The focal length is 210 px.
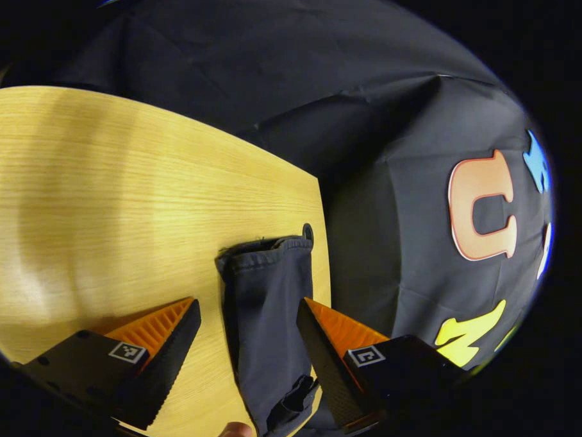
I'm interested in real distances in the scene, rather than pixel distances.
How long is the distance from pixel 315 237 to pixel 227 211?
0.882ft

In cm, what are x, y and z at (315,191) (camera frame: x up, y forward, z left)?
(7.3, 49.0, -5.9)

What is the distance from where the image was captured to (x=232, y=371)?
0.164 meters

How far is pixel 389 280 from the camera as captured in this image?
43.1 centimetres

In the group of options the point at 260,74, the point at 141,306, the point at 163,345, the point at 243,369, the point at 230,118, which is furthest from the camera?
the point at 230,118

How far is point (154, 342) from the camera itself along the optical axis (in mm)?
68

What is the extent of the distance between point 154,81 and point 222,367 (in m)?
0.747

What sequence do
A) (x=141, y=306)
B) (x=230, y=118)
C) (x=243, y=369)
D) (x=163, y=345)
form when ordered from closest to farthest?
(x=163, y=345), (x=141, y=306), (x=243, y=369), (x=230, y=118)

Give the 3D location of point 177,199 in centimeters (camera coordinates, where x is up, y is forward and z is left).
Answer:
(1.9, 14.9, 9.2)

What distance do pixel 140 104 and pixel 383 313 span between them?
610 millimetres

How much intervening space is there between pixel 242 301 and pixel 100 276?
0.126 meters

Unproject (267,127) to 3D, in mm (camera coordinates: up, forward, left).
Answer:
(311, 559, 60)

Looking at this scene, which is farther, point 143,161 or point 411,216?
point 411,216

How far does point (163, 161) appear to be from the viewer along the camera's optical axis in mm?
138

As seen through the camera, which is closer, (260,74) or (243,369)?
(243,369)

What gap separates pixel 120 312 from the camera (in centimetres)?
8.6

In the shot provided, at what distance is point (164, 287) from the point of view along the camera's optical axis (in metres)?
0.124

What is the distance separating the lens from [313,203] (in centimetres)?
46.6

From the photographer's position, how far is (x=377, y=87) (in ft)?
1.330

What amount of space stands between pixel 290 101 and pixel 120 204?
52.3 cm

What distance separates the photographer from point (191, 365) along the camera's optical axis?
0.122m

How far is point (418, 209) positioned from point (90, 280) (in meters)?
0.546

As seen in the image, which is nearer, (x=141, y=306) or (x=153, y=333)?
(x=153, y=333)
